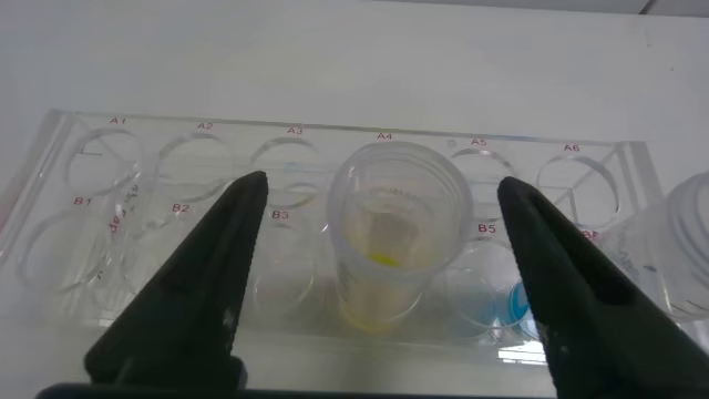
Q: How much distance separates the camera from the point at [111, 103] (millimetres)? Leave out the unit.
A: 231
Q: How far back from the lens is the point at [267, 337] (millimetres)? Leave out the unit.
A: 174
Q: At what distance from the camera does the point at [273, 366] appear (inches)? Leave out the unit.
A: 6.6
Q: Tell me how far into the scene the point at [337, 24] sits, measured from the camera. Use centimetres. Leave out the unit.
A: 26.8
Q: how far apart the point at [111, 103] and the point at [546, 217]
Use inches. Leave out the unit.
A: 10.1
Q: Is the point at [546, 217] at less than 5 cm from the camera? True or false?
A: False
